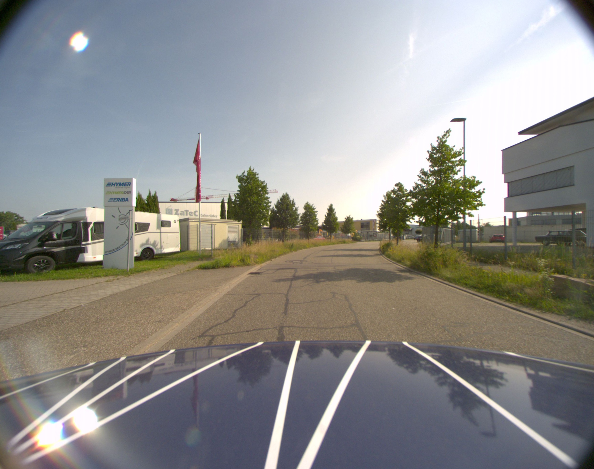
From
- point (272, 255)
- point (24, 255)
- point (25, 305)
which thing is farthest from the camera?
point (272, 255)

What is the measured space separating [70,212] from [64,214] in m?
0.21

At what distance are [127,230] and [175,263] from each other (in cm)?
344

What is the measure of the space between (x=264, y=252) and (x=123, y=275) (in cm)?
673

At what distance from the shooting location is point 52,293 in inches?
229

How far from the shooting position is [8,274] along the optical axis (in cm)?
736

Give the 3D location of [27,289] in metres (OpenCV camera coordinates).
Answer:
(-7.93, 1.55, 6.11)

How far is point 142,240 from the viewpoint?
11.4 metres

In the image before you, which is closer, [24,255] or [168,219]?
[24,255]

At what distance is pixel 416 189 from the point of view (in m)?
9.31

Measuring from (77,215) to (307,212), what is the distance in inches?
870

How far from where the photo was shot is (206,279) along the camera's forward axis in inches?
305

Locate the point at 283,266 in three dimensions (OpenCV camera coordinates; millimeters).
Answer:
(-779, 1565, 10939)

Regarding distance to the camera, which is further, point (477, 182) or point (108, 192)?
point (108, 192)

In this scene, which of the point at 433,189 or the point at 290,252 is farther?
the point at 290,252

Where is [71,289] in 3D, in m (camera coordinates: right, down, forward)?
(-6.74, 1.56, 6.20)

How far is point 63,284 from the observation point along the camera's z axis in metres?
6.75

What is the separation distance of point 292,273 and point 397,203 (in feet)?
35.3

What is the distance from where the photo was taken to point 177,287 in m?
6.60

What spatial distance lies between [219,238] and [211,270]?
1013 cm

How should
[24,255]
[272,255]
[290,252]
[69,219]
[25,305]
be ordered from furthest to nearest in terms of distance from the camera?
[290,252] > [272,255] > [69,219] > [24,255] > [25,305]

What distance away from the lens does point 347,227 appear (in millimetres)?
40113

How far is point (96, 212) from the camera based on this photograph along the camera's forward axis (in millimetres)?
9433
